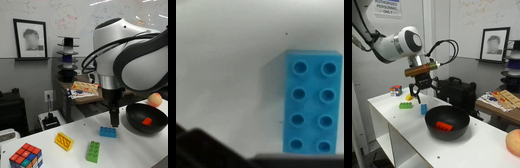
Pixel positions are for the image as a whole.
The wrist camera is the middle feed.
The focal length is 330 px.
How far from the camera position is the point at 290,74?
0.21 m

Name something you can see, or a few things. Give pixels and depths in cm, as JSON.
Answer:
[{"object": "blue Lego", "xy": [312, 102], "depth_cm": 21.2}]

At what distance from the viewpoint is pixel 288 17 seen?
22.0 centimetres

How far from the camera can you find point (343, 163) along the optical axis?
0.332 ft

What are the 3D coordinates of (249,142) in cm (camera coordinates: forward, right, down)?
(24.1, -0.8, 4.1)

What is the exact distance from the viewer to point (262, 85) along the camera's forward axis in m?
0.23

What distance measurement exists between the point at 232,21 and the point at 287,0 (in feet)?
0.13

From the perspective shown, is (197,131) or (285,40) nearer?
(197,131)

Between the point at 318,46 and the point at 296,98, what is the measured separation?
3.9 centimetres

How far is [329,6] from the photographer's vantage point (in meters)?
0.22

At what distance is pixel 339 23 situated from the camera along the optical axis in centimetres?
22.0

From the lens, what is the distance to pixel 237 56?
8.98 inches

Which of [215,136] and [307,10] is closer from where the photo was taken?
[307,10]

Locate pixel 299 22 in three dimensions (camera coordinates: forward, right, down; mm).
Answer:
(221, 25, -40)

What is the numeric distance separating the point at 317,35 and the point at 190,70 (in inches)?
3.51

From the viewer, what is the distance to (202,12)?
0.22 metres

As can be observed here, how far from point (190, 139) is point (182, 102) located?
5.92 inches

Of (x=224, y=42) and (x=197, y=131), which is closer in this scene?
(x=197, y=131)
